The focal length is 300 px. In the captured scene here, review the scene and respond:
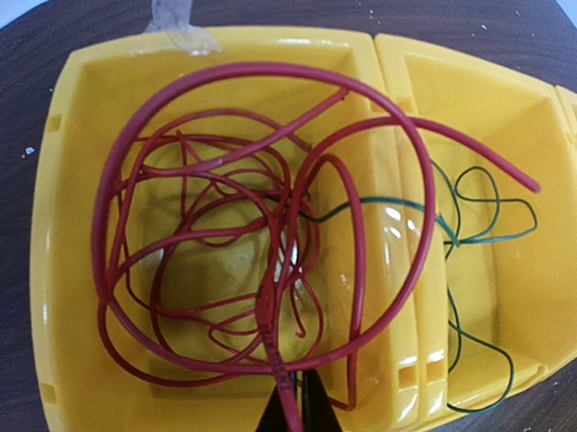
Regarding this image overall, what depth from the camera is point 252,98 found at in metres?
0.120

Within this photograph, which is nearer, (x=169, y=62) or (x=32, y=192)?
(x=169, y=62)

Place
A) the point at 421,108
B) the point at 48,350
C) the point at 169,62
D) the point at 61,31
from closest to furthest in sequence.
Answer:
the point at 48,350 < the point at 169,62 < the point at 421,108 < the point at 61,31

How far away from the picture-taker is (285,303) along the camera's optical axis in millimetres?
152

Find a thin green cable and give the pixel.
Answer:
(453, 240)

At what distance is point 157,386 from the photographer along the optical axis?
0.138m

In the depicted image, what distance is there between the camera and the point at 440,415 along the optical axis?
8.0 cm

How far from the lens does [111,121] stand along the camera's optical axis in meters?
0.104

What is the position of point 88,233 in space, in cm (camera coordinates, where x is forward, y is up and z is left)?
(9.3, -0.3, 7.6)

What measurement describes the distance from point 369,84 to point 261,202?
0.073 metres

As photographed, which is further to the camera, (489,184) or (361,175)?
(489,184)

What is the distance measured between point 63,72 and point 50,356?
9.8 cm

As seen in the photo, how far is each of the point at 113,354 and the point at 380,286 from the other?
9.9cm

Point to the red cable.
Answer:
[270, 225]

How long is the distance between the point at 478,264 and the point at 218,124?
0.580ft

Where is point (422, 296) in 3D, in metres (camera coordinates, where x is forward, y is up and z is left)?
(0.084, -0.021, -0.038)

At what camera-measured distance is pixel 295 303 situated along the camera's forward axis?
0.150 m

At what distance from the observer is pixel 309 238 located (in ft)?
0.460

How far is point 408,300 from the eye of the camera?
0.084 metres
